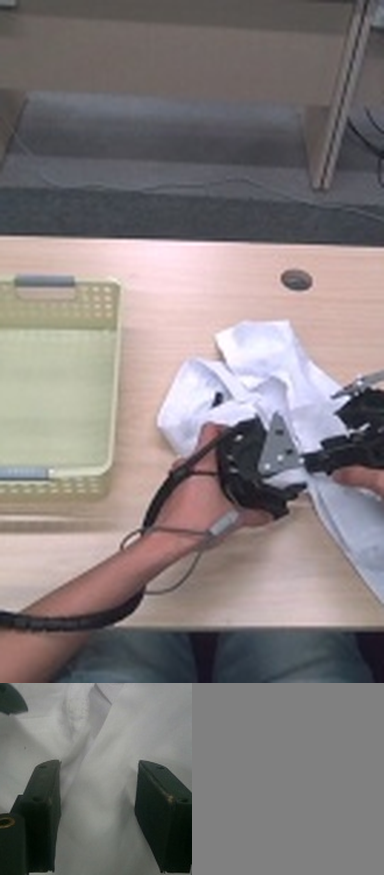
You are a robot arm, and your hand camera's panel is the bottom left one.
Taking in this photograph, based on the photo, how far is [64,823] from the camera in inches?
4.50

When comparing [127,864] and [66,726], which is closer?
[127,864]

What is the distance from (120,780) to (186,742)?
0.035 metres

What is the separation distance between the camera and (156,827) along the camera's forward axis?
85 millimetres

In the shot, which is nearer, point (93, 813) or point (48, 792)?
point (48, 792)

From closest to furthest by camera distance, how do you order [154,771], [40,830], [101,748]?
1. [40,830]
2. [154,771]
3. [101,748]

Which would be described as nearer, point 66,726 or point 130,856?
point 130,856

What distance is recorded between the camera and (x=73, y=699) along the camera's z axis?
135 mm

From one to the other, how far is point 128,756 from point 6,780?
0.209 ft

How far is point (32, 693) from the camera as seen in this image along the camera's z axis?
14.2 cm

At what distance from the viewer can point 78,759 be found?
4.93 inches

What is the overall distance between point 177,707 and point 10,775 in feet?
0.296

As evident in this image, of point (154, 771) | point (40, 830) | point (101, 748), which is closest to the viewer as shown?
point (40, 830)

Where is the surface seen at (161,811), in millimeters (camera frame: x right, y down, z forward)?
(20, 10, 81)

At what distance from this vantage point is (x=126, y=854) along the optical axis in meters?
0.105

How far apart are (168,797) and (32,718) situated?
0.306 feet

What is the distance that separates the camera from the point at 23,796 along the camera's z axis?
75 mm

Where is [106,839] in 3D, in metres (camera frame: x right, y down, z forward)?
(0.004, 0.025, 0.106)

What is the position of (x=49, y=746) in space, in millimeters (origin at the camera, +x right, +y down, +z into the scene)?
(-24, -17, 128)

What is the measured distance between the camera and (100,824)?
0.108 m

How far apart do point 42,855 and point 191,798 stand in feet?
0.152

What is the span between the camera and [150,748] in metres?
0.122

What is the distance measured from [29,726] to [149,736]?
65 mm
